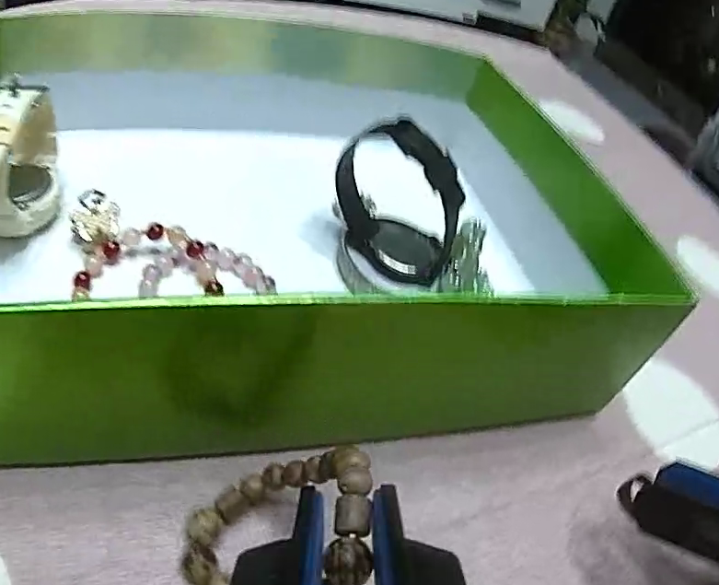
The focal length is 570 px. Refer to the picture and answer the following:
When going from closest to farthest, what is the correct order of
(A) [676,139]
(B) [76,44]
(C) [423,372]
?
(C) [423,372], (B) [76,44], (A) [676,139]

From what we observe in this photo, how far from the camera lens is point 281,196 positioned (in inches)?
10.96

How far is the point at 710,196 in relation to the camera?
5.906 ft

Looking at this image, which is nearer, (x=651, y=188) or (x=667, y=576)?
(x=667, y=576)

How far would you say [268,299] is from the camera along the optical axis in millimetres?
127

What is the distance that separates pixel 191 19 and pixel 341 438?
215mm

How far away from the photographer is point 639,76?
2.489 metres

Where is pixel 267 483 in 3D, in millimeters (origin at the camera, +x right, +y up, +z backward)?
(-27, -56, -159)

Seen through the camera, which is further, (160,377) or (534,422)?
(534,422)

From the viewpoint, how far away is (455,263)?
0.822 feet

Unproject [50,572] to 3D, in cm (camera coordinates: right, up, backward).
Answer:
(-8.9, -7.8, -13.0)

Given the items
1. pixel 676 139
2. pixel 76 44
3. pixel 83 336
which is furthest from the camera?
pixel 676 139

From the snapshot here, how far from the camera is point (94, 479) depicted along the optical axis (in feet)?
0.509

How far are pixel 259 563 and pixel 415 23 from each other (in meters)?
0.590

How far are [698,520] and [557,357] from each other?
0.072 m

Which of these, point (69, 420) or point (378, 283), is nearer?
point (69, 420)

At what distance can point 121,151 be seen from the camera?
0.273 m

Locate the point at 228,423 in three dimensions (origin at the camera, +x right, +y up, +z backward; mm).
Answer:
(-38, -38, -159)

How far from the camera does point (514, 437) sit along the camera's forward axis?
21.3 centimetres

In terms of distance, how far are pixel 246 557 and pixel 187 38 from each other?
0.255m

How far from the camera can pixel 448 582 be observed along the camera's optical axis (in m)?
0.084

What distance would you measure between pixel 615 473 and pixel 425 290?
0.383 ft

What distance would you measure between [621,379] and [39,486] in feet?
0.710
